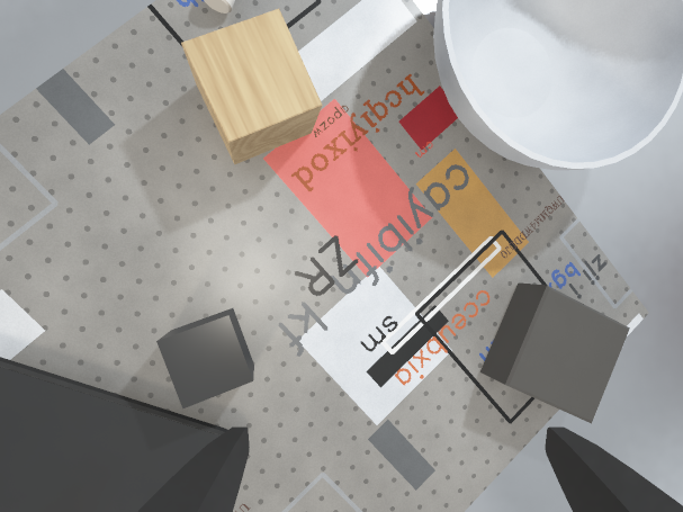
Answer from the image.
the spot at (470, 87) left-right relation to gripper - Right.
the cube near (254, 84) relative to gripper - 5.8 cm left / 11.2 cm up / 9.2 cm forward.
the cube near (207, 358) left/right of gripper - Left.
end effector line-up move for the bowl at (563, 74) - 11.3 cm right / 12.9 cm up.
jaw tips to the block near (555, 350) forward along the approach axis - 11.0 cm.
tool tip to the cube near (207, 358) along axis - 6.9 cm.
